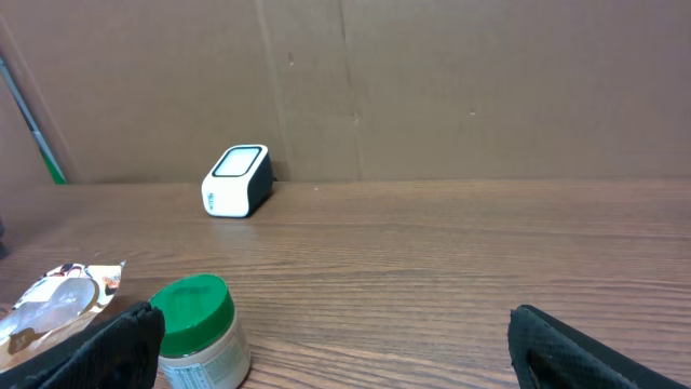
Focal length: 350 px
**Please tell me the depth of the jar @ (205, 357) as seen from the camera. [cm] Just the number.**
26.0

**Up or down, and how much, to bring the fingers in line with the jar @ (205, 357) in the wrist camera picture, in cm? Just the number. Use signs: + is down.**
14.8

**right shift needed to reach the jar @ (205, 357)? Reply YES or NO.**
NO

